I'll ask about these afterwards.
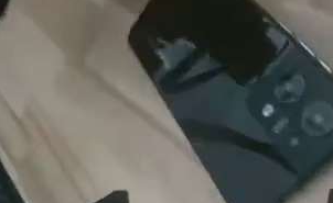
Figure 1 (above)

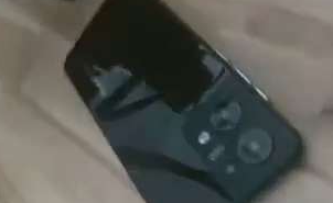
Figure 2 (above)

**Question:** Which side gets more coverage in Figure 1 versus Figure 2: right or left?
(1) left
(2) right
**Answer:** (1)

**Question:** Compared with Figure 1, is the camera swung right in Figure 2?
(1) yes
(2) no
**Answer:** (1)

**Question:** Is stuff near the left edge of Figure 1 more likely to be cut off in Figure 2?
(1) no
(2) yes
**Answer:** (2)

